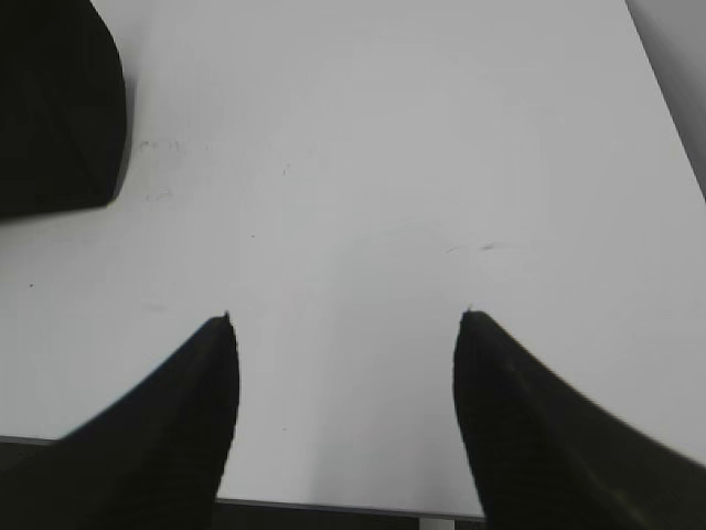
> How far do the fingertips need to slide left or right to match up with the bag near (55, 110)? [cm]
left: 18.3 cm
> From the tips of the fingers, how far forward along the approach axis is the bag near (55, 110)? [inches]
10.2 in
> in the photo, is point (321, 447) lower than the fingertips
yes
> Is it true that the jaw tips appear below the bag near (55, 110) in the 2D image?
yes
